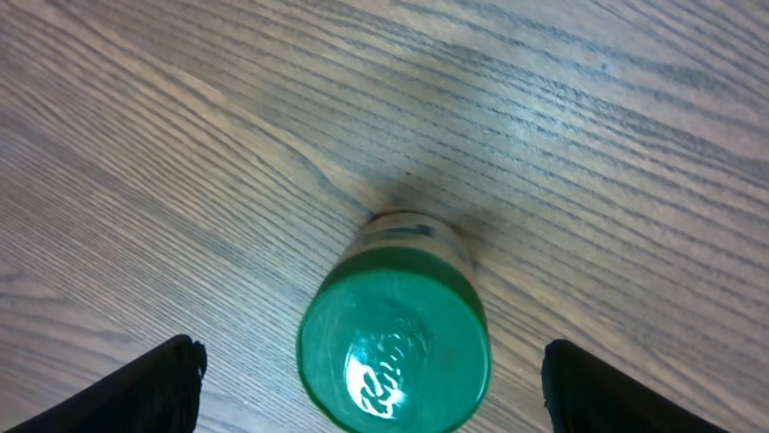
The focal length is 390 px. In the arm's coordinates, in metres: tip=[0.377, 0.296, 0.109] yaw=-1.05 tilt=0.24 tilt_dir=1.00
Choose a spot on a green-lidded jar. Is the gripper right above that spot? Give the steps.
Green-lidded jar: at (393, 348)
Where the gripper would land: (390, 308)
Offset right in the picture: about 0.002 m
Offset up in the picture: about -0.013 m
Picture right, in the arm's axes = (cos(yaw), sin(yaw)) = (cos(-1.05), sin(-1.05)) = (0.498, -0.867)
Picture up, in the arm's axes = (-sin(yaw), cos(yaw)) = (0.867, 0.498)
Move = offset right * picture right + offset up * picture up = 0.002 * (0.498, -0.867) + (-0.013) * (0.867, 0.498) = (-0.010, -0.008) m
New position = tip + move = (0.377, 0.296) + (-0.010, -0.008) = (0.367, 0.288) m
Distance to move = sqrt((-0.010)^2 + (-0.008)^2) = 0.013 m
Lined up (within 0.02 m)? 0.013 < 0.02, so yes
